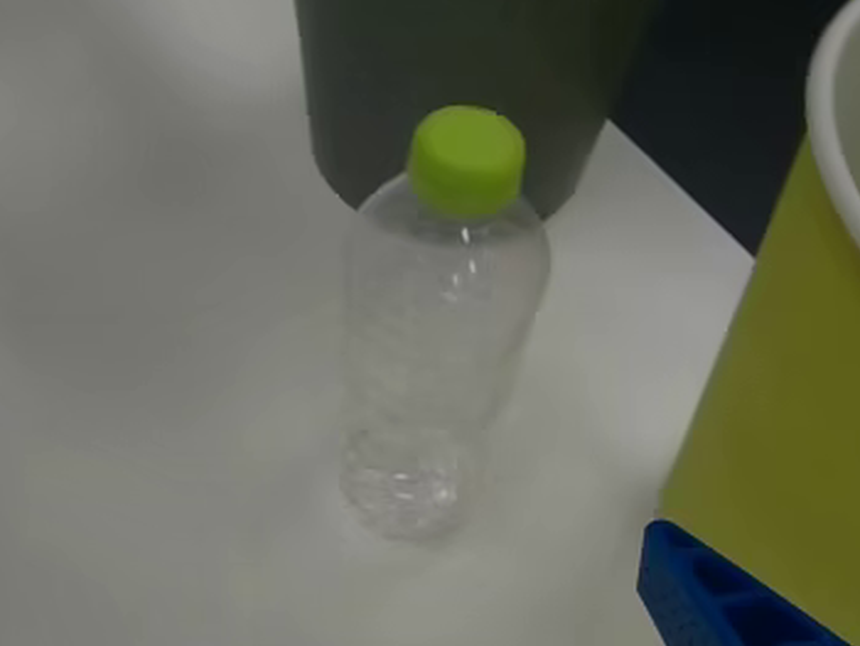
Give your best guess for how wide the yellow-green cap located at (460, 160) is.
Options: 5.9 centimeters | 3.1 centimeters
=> 3.1 centimeters
